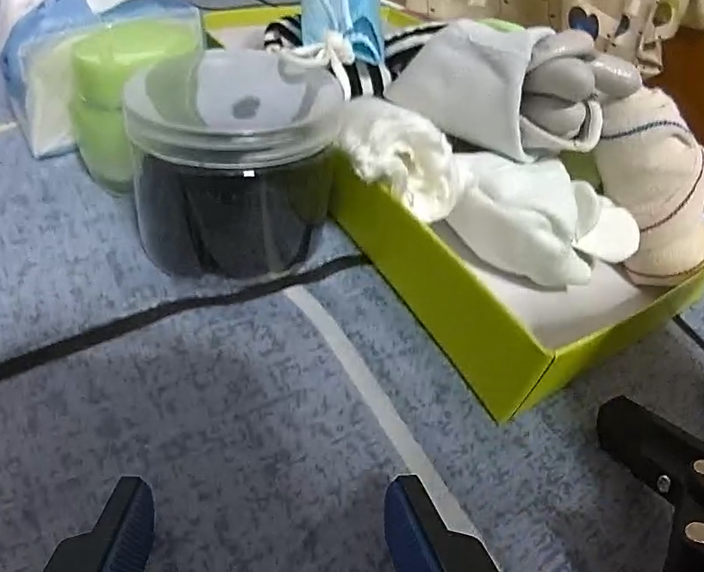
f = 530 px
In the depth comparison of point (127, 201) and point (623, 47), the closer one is point (127, 201).
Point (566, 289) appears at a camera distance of 198 millimetres.
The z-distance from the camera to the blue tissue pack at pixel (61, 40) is 179 millimetres.
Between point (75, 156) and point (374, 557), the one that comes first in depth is point (374, 557).
